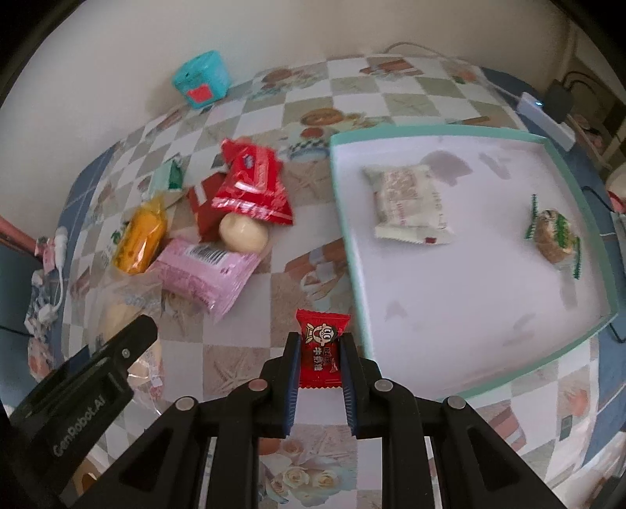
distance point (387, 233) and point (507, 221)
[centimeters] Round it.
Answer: Approx. 13 centimeters.
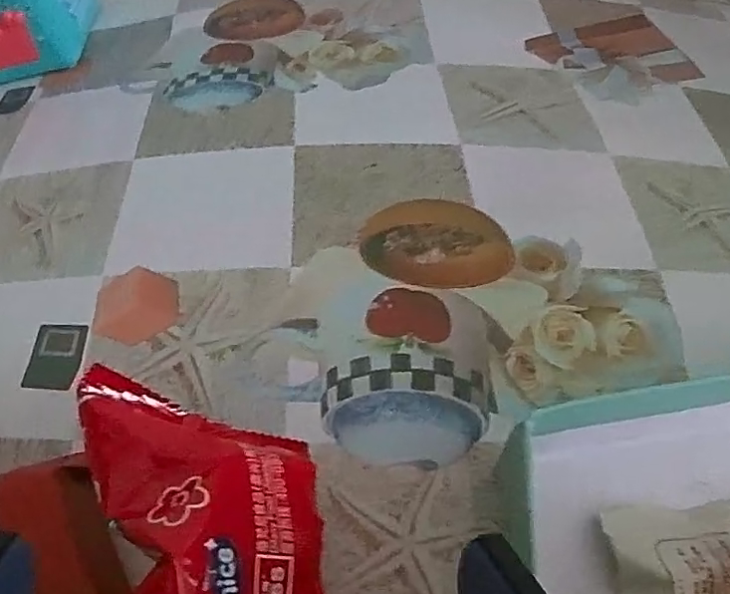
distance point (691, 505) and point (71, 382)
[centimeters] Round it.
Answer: Approx. 20 centimeters.
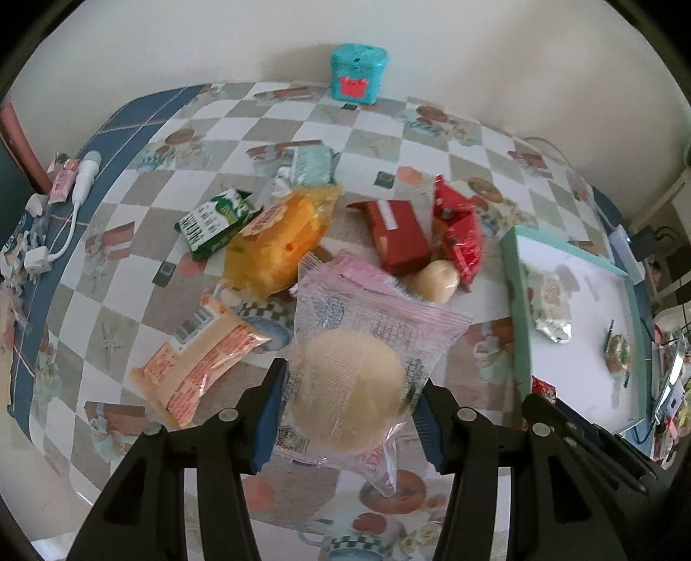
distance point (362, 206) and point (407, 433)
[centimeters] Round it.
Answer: Approx. 20 centimeters.
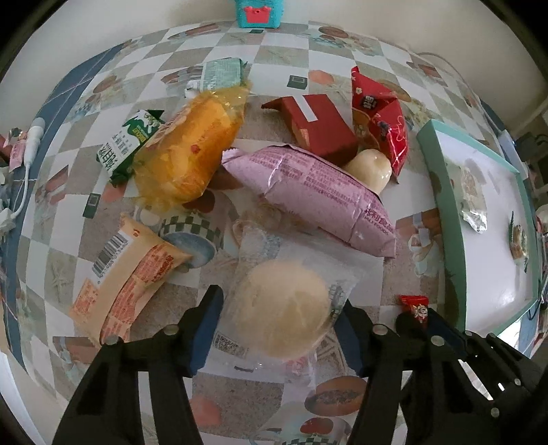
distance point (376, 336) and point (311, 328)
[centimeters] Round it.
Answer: Approx. 3 centimeters.
